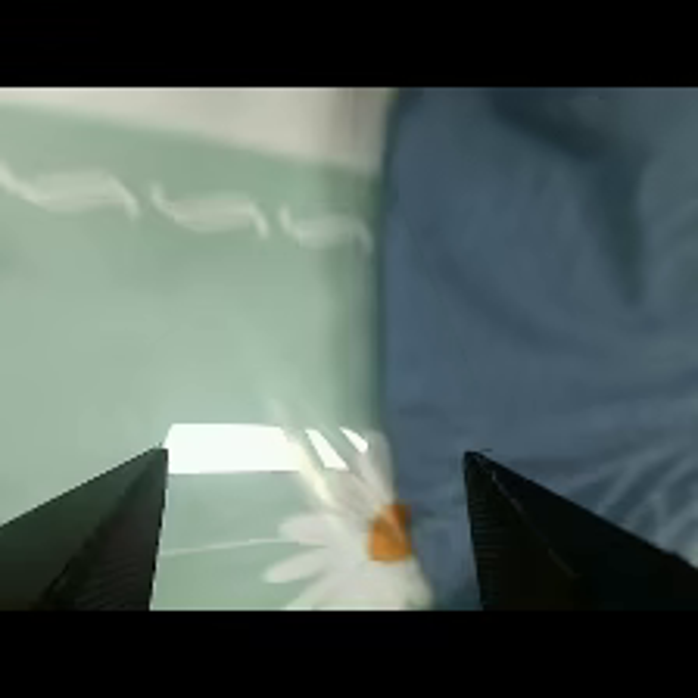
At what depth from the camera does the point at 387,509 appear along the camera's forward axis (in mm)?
295

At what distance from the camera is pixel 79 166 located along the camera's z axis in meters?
0.18

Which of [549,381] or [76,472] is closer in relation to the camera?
[76,472]

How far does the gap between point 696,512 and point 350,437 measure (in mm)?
255

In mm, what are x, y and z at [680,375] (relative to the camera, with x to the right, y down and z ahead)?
(165, 7, 347)

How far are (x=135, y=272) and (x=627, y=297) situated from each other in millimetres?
201

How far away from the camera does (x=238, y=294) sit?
0.22m

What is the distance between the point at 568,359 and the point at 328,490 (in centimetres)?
11.3

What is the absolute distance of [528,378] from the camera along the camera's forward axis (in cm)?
29.8

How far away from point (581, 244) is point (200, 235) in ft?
0.48

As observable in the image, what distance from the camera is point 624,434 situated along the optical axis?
0.35 meters

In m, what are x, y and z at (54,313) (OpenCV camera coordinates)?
(-0.071, -0.013, 0.197)

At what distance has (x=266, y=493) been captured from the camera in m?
0.26

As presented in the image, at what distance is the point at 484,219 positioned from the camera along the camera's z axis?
0.825 ft

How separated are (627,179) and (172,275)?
0.17 meters

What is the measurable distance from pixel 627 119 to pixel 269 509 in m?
0.18

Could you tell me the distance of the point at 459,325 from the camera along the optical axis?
268 millimetres

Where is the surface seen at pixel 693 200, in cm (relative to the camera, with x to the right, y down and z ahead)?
(14.5, -6.3, 29.5)

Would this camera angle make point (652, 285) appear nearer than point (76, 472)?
No

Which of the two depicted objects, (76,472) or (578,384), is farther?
(578,384)

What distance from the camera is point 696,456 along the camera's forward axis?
15.22 inches
